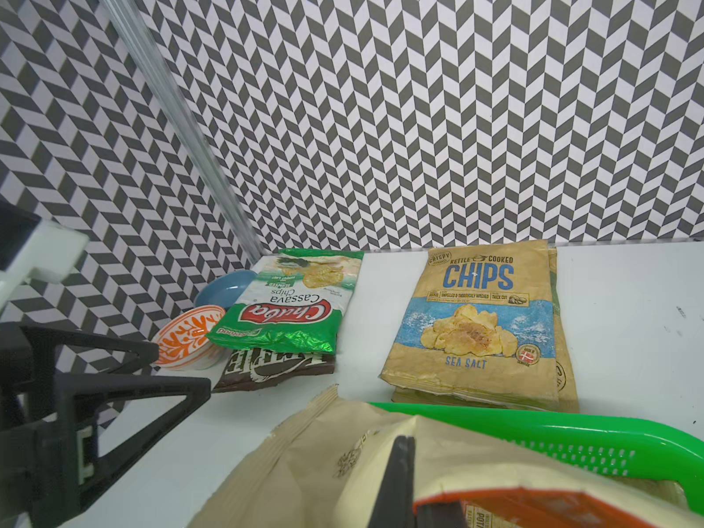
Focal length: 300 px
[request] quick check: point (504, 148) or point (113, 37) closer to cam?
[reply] point (504, 148)
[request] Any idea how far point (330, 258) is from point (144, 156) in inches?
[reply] 14.3 inches
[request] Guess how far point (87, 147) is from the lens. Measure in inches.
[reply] 20.2 inches
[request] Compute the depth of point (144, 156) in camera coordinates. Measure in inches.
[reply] 23.1 inches
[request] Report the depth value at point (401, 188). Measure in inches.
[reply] 22.5 inches
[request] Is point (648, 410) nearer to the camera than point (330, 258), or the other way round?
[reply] point (648, 410)
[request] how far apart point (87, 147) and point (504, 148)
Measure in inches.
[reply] 25.4 inches
